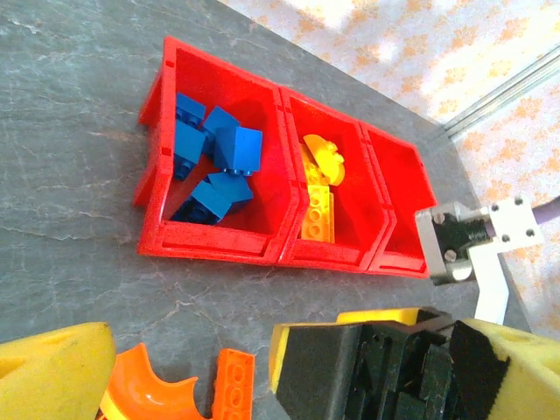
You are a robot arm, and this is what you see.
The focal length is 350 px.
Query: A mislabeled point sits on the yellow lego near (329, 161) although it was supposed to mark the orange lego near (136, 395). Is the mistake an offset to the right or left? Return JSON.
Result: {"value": "right"}
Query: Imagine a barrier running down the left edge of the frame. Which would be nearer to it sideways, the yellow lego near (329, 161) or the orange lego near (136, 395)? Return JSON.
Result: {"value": "the orange lego"}
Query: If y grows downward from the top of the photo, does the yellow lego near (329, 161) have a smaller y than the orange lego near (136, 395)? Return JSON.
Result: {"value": "yes"}
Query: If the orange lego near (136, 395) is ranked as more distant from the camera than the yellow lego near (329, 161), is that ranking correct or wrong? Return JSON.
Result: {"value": "wrong"}
